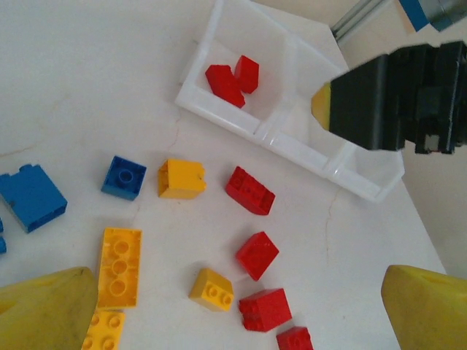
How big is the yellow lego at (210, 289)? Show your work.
Physical size ≈ 3.9 cm
Edge pixels: (196, 282), (232, 300)
Size in pixels = √((232 − 196)² + (300 − 282)²) = 40 px
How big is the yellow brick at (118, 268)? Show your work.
Physical size ≈ 6.4 cm
Edge pixels: (116, 308), (122, 228)
Size in pixels = √((122 − 116)² + (308 − 228)²) = 80 px
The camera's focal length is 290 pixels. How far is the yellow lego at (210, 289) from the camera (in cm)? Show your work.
Distance = focal length × physical size / size in pixels = 290 × 3.9 / 40 = 28.3 cm
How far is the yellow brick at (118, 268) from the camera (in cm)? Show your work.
Distance = focal length × physical size / size in pixels = 290 × 6.4 / 80 = 23.2 cm
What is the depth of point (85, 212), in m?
0.257
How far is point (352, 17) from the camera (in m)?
0.694
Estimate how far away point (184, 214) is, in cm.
30.9
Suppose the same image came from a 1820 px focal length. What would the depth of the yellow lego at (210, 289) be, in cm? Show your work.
Distance = focal length × physical size / size in pixels = 1820 × 3.9 / 40 = 177.4 cm
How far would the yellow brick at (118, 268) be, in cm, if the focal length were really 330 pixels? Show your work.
Distance = focal length × physical size / size in pixels = 330 × 6.4 / 80 = 26.4 cm
